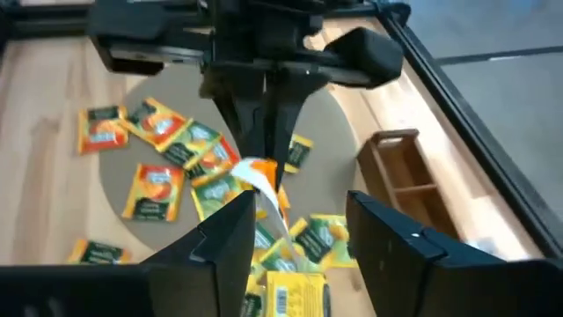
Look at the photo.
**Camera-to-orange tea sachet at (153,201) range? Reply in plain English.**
The orange tea sachet at (153,201) is at a depth of 14.5 inches.

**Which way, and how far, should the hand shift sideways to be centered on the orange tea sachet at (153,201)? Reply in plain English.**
Lining my fingers up with the orange tea sachet at (153,201) takes a sideways move of 6.9 inches left.

